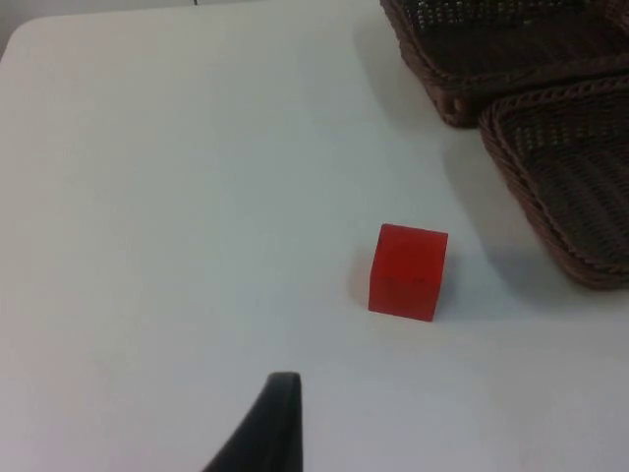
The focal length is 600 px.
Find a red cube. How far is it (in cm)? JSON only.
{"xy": [408, 272], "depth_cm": 42.0}
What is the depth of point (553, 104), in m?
0.511
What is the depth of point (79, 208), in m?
0.532
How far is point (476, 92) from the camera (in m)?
0.507
